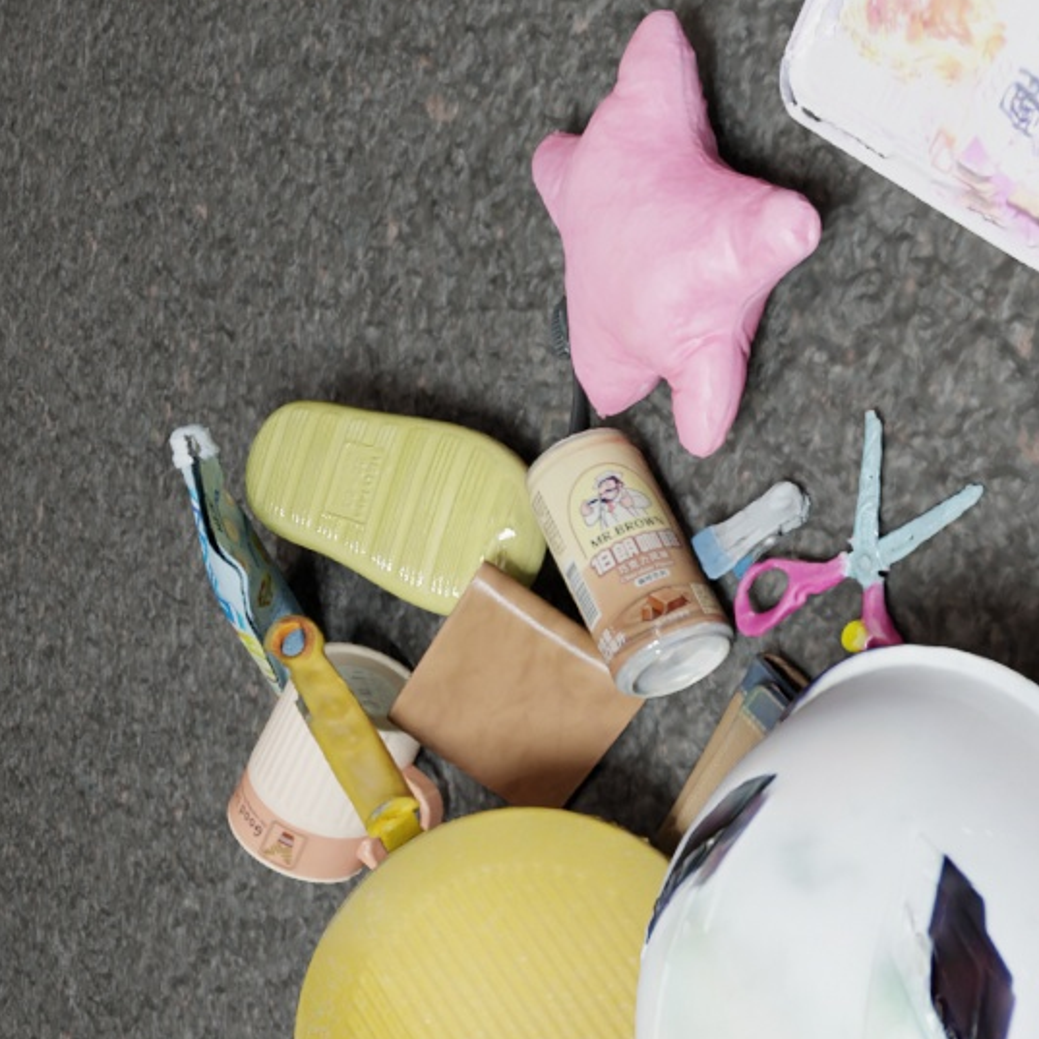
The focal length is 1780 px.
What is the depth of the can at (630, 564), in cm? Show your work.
Edges: (564, 439), (689, 687)
Physical size ≈ 12.7 cm
Size in the image = sqrt((689 - 564)^2 + (687 - 439)^2) = 278 px
Distance = focal length * physical size / size in the image = 1780 * 12.7 / 278 = 81.3 cm
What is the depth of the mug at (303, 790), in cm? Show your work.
Edges: (334, 643), (334, 884)
Physical size ≈ 13.1 cm
Size in the image = 884 - 643 = 241 px
Distance = focal length * physical size / size in the image = 1780 * 13.1 / 241 = 96.8 cm
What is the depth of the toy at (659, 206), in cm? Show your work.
Edges: (662, 10), (701, 457)
Physical size ≈ 20.0 cm
Size in the image = sqrt((701 - 662)^2 + (457 - 10)^2) = 449 px
Distance = focal length * physical size / size in the image = 1780 * 20.0 / 449 = 79.3 cm
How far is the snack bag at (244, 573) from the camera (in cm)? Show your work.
Edges: (170, 447), (287, 675)
Physical size ≈ 14.0 cm
Size in the image = sqrt((287 - 170)^2 + (675 - 447)^2) = 256 px
Distance = focal length * physical size / size in the image = 1780 * 14.0 / 256 = 97.3 cm
